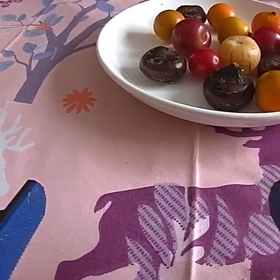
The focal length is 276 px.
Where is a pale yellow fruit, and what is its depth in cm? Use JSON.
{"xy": [240, 52], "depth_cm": 23.6}
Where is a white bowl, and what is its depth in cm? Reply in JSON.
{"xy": [125, 45], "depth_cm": 29.8}
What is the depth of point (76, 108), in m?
0.24
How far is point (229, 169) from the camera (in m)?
0.19
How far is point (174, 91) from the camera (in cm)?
24.3
